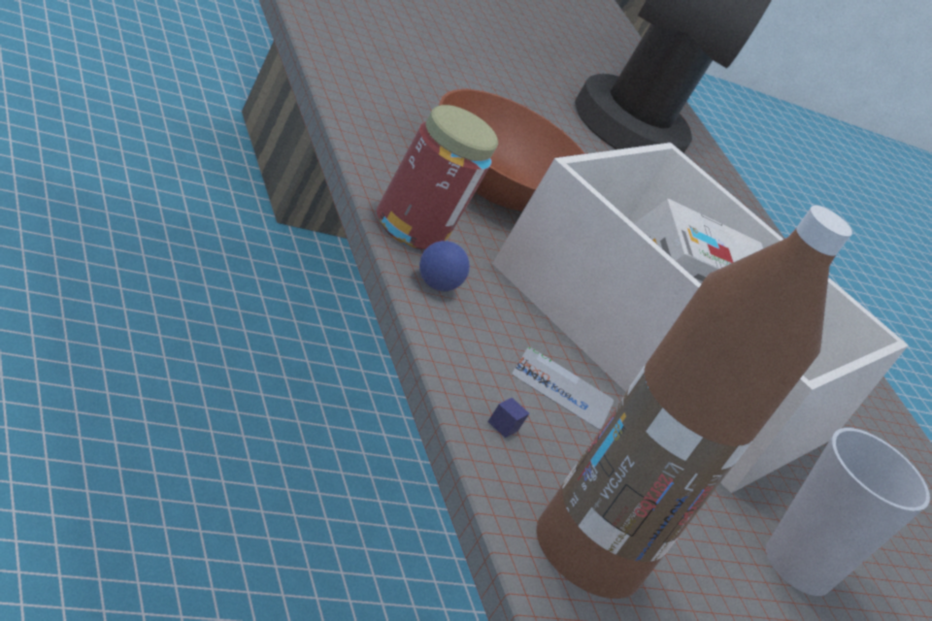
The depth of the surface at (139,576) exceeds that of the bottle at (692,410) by 84 centimeters.
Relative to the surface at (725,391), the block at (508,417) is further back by 19 centimeters.
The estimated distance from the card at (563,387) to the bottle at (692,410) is 29 centimeters.
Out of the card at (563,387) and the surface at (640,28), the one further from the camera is the surface at (640,28).
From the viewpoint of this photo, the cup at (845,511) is 112 centimeters away.
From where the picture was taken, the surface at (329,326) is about 240 centimeters away.
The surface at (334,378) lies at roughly 230 centimeters from the camera.
